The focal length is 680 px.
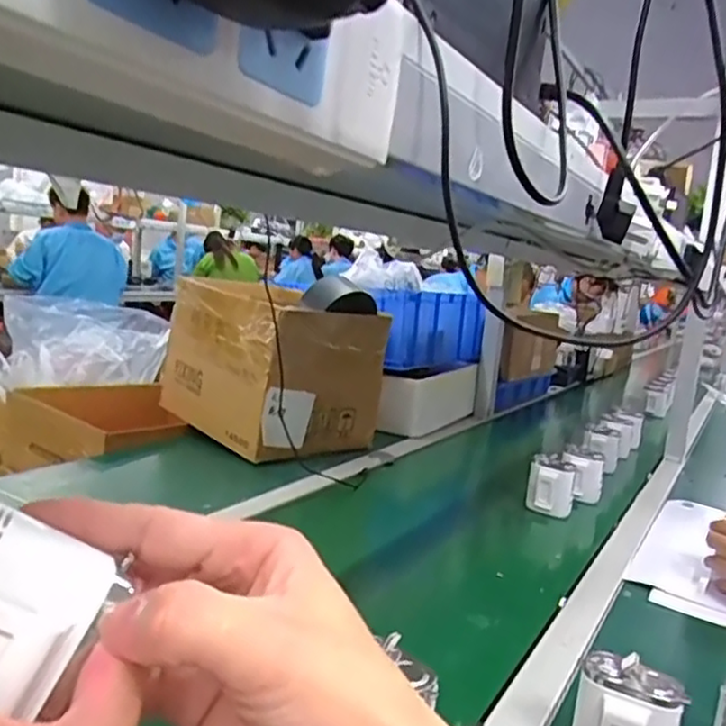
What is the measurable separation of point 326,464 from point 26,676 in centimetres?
103.8

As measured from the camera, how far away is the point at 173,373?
51.46 inches

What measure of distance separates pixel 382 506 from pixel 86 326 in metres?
0.773

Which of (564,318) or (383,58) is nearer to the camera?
(383,58)

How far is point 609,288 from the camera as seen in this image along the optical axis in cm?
266.5

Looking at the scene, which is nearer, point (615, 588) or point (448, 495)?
point (615, 588)

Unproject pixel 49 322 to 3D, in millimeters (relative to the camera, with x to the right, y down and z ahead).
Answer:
(-687, -88, 1486)

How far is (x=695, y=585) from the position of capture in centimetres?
83.9

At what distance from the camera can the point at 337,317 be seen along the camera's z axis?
1.141m

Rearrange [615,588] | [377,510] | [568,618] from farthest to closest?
[377,510] > [615,588] > [568,618]

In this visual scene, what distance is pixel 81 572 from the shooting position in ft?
0.699

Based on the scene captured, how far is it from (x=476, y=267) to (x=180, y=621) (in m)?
1.469

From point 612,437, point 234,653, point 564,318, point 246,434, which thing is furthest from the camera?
point 564,318

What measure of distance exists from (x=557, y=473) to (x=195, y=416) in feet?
2.140

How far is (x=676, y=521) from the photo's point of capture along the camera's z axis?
107.2 cm

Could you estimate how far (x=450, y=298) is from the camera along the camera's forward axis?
1.523 metres

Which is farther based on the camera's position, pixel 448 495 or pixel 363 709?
pixel 448 495

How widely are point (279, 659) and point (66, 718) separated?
0.193 ft

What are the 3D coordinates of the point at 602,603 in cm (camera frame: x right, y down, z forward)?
(27.4, 27.5, 77.7)

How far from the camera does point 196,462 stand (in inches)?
44.39

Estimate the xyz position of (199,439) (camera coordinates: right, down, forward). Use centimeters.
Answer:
(-29.3, 13.6, 121.3)

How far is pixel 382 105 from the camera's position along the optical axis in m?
0.207

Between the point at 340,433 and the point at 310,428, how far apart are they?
7.6 centimetres
